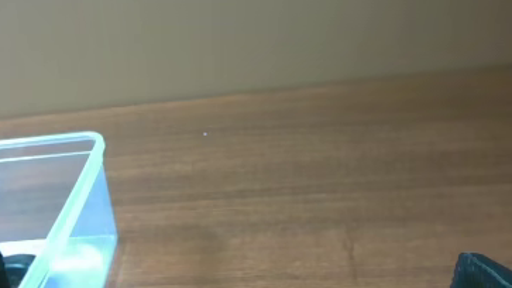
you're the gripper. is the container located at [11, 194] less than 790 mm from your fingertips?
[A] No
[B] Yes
[B]
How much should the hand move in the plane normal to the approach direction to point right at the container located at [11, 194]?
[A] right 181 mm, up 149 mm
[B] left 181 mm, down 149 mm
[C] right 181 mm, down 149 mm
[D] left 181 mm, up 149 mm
[B]
